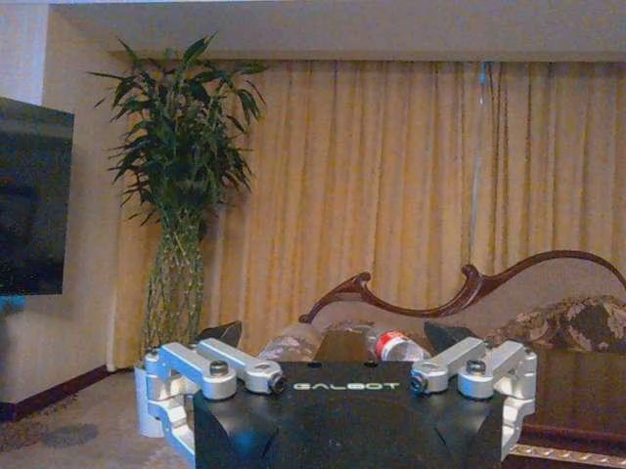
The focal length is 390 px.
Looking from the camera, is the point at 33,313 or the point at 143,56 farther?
the point at 143,56

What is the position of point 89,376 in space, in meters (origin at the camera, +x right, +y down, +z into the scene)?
(-1.509, 0.922, 2.561)

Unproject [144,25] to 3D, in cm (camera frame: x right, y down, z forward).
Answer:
(-100.3, -126.2, 224.8)

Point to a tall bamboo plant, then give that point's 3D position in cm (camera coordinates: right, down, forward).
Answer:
(177,187), at (-71.3, -27.4, 200.2)

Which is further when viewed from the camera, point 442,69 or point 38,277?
point 442,69

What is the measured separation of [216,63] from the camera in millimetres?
2722

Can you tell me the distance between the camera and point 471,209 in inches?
99.90

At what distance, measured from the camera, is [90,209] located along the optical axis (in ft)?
8.212

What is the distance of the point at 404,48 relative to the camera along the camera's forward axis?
239.2 centimetres

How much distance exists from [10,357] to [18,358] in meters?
0.036

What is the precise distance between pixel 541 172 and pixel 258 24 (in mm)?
2014

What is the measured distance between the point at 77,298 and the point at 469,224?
258.7 centimetres

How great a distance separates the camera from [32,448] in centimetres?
179.4

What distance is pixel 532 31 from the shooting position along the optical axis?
210.3cm

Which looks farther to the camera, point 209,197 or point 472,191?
point 472,191

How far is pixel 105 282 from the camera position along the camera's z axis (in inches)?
105.54

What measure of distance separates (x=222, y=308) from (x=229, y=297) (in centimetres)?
9.2

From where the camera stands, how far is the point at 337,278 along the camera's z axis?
8.589ft
